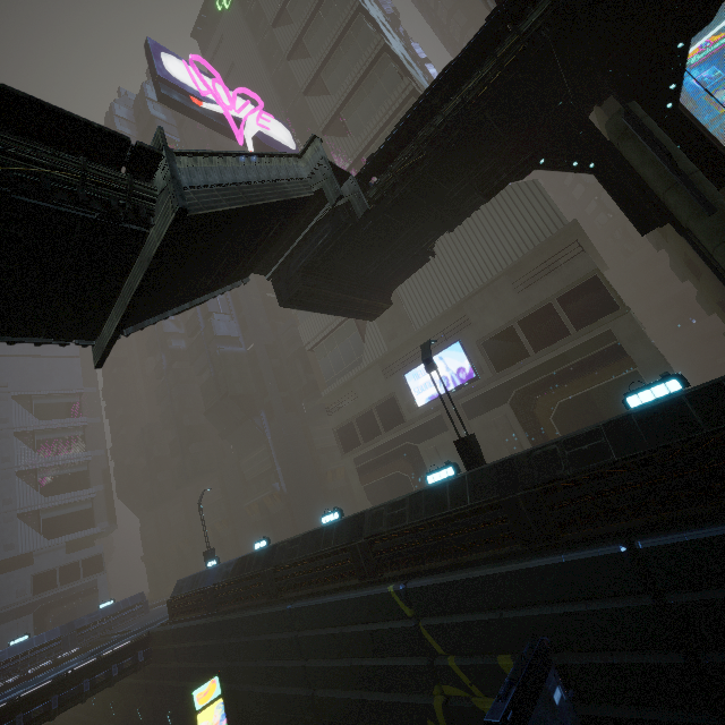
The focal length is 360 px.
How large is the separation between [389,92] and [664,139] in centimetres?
2847

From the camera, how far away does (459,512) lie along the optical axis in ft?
32.4

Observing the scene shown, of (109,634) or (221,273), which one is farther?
(109,634)

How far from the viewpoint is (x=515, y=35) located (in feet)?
30.7

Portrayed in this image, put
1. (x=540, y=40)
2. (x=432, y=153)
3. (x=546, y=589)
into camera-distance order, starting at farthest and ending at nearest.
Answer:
1. (x=432, y=153)
2. (x=540, y=40)
3. (x=546, y=589)

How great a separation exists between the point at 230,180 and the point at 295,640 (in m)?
15.6

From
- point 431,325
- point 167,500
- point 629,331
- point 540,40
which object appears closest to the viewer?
point 540,40

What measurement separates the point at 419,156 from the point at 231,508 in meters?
45.6

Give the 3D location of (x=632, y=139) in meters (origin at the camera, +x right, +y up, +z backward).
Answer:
(7.05, 5.81, -9.46)

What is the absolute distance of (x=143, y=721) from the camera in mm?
23891

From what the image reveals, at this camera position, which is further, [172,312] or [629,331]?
[629,331]

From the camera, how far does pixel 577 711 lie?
24.9ft

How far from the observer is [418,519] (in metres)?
10.9

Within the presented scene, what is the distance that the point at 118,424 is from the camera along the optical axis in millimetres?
64875

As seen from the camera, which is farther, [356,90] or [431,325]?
[356,90]

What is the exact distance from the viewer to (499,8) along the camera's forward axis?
955 cm

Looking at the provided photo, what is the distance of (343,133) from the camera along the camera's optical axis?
112ft

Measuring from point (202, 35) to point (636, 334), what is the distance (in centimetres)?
6834

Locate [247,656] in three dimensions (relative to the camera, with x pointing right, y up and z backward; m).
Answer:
(-4.95, -12.66, -15.61)

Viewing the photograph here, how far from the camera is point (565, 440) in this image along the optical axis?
877 centimetres

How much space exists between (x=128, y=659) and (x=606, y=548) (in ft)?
89.8

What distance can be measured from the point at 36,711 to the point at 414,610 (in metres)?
22.4

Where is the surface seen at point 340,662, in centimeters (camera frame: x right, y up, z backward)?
(-74, -1000, -1210)
